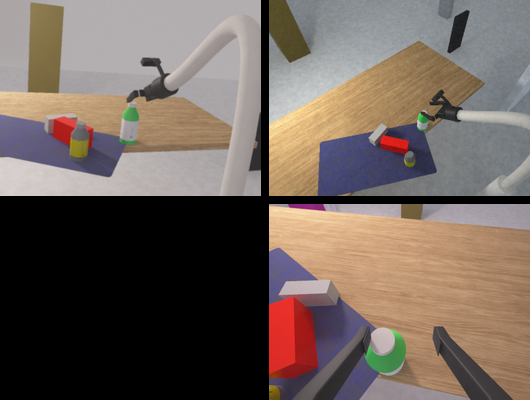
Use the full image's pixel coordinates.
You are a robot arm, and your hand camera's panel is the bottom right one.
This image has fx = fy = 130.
How far must you still advance to be level with the block at x=291, y=339? (Unit: centimetres)
5.7
Estimate how far the block at x=291, y=339 sits to the left or right of the gripper tips. (Unit: centimetres)
19.8 left
Quick one: in the hand's frame, is the block at x=291, y=339 up or down from the tool line, and how far? (Unit: centimetres)
6.7 down
